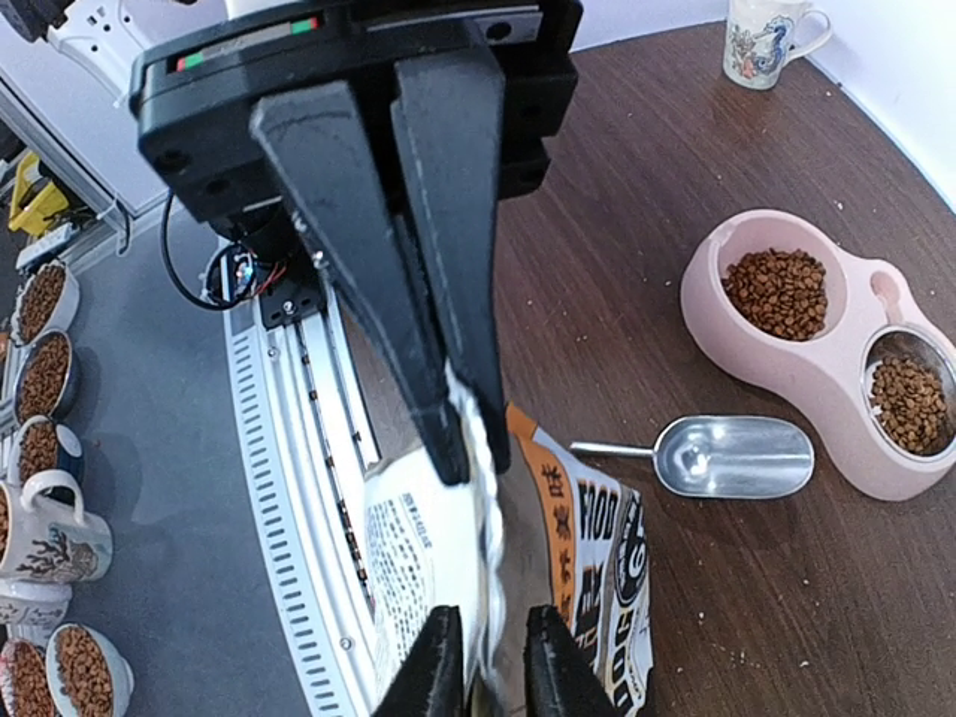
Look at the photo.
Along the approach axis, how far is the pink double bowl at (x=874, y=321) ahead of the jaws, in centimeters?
25.5
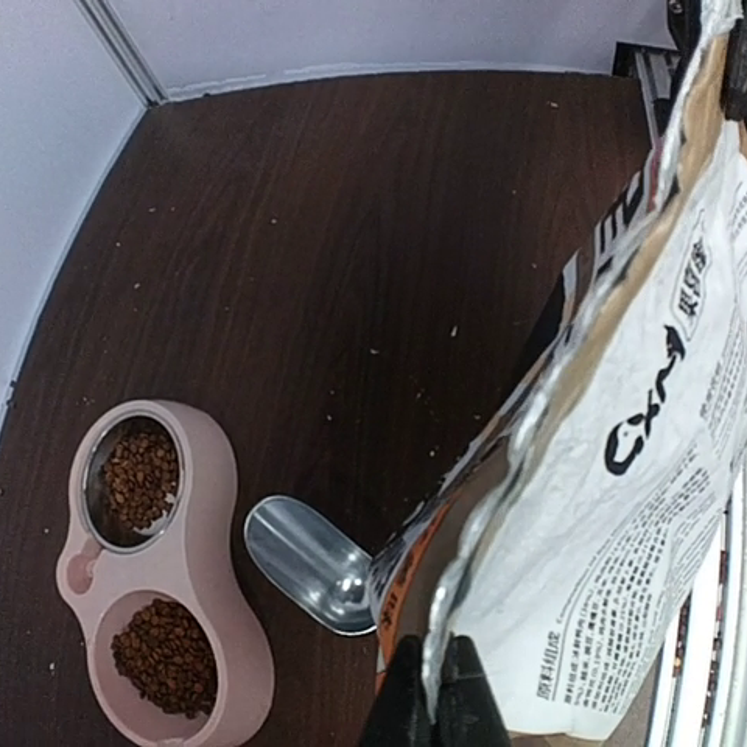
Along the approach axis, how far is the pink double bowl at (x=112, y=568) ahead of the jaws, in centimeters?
19.3
